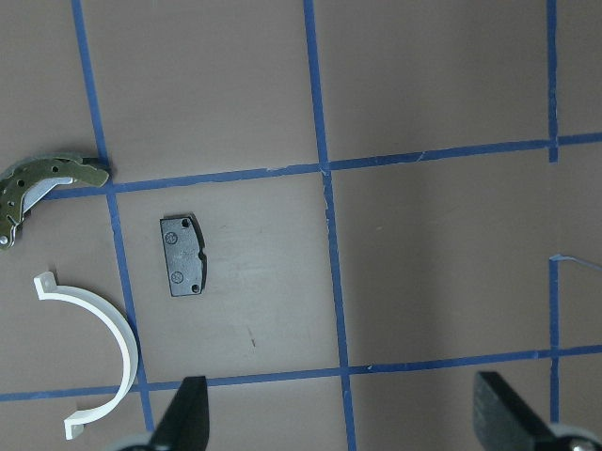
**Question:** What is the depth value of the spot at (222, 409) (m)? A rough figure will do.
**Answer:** around 0.52 metres

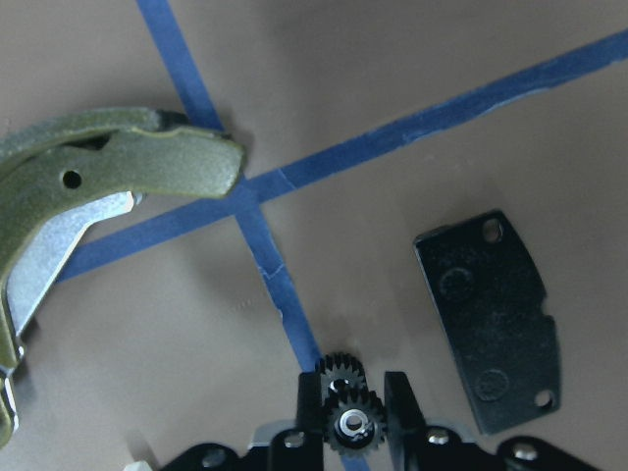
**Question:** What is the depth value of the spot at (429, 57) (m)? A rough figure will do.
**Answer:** around 0.16 metres

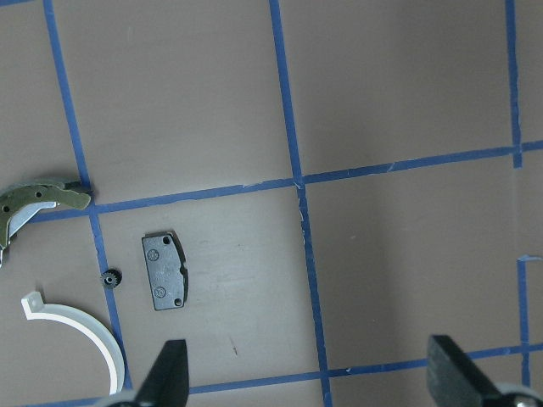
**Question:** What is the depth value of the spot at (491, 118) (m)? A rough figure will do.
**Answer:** around 0.43 metres

